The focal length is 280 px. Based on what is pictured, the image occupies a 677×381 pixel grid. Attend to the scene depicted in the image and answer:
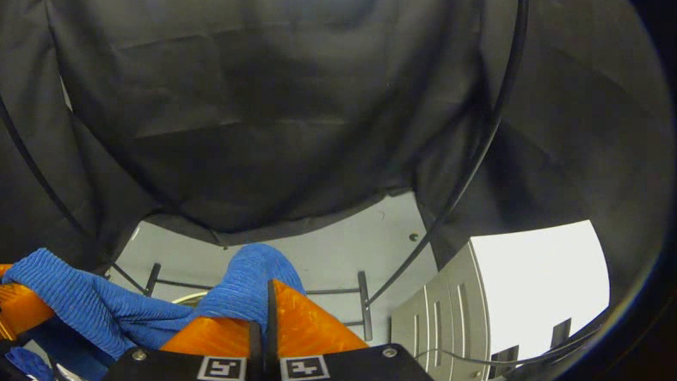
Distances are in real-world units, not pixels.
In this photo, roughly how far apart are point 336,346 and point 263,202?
3.595 feet

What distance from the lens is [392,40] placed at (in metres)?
0.85

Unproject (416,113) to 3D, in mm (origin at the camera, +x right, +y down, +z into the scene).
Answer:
(353, -359, 1121)

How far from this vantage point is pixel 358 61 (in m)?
0.87

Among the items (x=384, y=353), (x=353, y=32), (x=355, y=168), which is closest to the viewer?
(x=384, y=353)

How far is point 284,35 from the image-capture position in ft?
2.48

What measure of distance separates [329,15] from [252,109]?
0.46m

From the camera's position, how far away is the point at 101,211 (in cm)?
81.0

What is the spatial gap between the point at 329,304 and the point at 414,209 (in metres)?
0.68

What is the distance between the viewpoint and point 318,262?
1085 mm

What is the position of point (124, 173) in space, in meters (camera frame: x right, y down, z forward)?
(-0.881, -0.059, 0.897)

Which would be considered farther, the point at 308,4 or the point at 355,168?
the point at 355,168

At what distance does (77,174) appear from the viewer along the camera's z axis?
67.4cm

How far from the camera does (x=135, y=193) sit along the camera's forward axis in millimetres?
966

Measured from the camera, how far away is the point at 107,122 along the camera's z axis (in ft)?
2.38

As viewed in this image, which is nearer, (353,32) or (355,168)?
(353,32)

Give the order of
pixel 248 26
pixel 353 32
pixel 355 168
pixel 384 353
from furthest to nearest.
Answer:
pixel 355 168 > pixel 353 32 > pixel 248 26 > pixel 384 353

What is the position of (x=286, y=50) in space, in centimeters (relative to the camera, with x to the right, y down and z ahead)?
(-14.8, -51.7, 78.3)

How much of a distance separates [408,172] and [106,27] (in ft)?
4.89

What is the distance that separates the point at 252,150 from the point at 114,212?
0.69 meters

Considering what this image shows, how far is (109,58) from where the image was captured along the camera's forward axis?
582mm

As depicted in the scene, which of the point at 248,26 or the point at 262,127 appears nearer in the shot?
the point at 248,26

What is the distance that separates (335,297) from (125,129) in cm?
107.6
